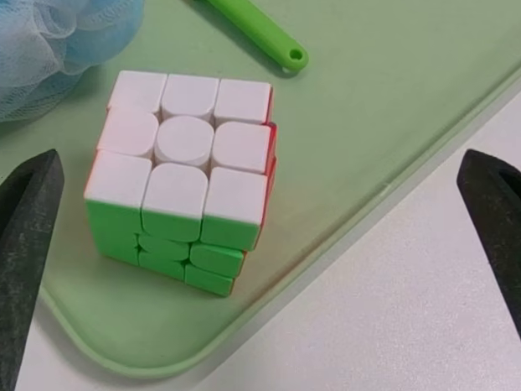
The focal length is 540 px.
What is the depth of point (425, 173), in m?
0.24
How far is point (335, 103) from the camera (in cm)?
25.6
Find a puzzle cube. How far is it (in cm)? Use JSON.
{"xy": [185, 158], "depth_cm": 17.4}
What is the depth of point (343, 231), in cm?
21.7
